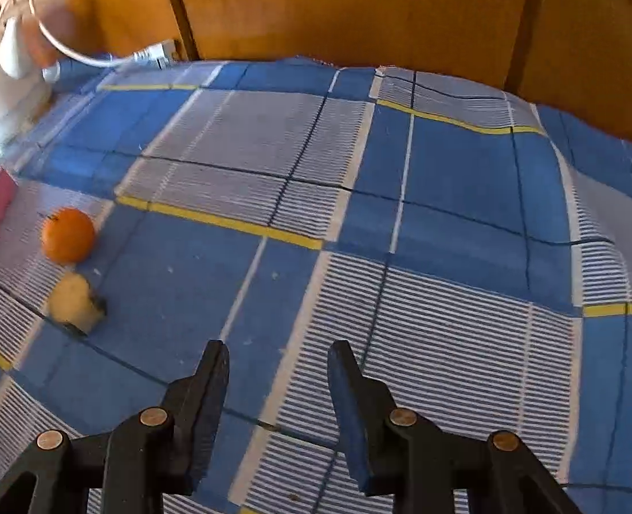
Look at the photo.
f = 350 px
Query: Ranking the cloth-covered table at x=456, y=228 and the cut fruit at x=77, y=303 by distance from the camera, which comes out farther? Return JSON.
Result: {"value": "cloth-covered table"}
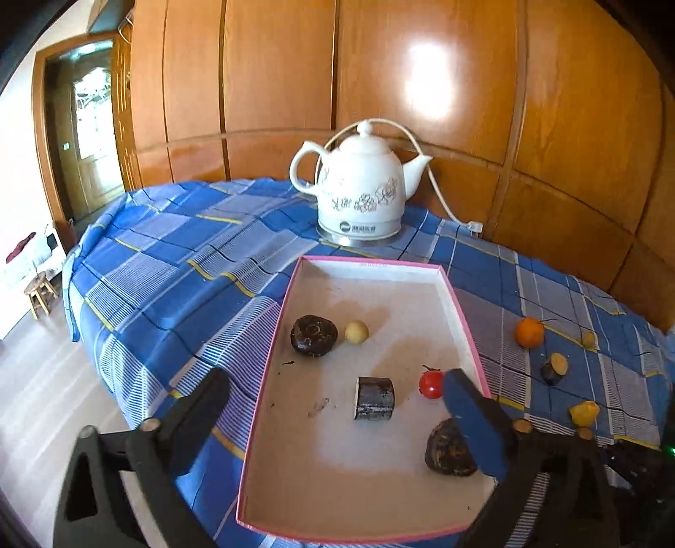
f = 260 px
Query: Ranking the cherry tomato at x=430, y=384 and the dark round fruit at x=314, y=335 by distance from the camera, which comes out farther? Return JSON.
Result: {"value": "dark round fruit"}
